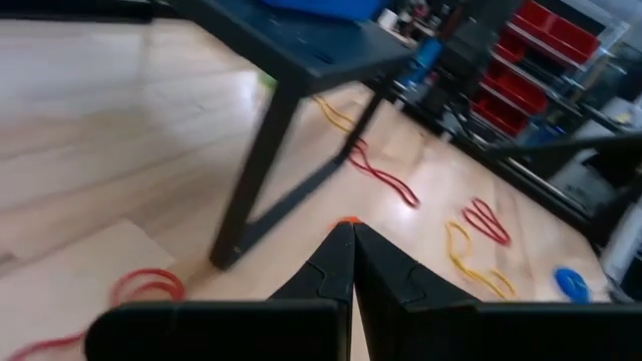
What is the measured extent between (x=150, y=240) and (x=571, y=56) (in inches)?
174.54

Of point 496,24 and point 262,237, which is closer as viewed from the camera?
point 262,237

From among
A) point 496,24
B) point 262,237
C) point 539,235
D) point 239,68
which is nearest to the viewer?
point 262,237

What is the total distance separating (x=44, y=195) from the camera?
0.598 ft

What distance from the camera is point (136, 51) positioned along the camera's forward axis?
34.5 cm

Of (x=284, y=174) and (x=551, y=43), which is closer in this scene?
(x=284, y=174)

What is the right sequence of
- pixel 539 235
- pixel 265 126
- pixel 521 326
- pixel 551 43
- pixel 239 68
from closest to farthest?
pixel 521 326 < pixel 265 126 < pixel 239 68 < pixel 539 235 < pixel 551 43

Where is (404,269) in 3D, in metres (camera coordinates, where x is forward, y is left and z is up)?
(0.071, -0.018, -0.019)

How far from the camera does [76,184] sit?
19.7cm

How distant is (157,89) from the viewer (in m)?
0.309

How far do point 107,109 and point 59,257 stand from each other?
141mm

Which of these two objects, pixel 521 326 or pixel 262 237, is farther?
pixel 262 237

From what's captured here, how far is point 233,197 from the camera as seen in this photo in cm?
16.6

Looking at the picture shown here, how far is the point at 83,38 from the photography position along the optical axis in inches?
12.41

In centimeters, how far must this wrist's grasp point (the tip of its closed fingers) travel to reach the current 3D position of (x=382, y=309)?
4.1

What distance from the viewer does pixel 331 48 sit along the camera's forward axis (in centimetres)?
15.9

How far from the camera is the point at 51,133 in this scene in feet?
0.707

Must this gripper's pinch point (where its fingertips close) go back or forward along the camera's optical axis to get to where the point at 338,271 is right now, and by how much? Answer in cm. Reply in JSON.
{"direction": "back", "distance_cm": 3.9}

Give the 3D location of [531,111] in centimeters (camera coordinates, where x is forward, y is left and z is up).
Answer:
(363.4, -234.1, 80.9)

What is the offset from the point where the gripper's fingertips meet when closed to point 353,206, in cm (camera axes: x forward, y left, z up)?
(20.6, -1.9, -0.3)

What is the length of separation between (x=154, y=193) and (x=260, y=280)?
0.305ft

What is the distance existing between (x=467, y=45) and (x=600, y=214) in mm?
379

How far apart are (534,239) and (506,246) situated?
0.095 metres

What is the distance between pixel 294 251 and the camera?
23.7cm

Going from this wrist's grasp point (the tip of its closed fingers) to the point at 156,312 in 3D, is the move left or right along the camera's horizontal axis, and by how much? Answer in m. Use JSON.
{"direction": "left", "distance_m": 0.028}

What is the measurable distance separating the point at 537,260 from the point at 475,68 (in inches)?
12.73

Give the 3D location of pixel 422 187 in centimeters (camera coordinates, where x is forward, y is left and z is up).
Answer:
(41.8, -12.8, -0.5)
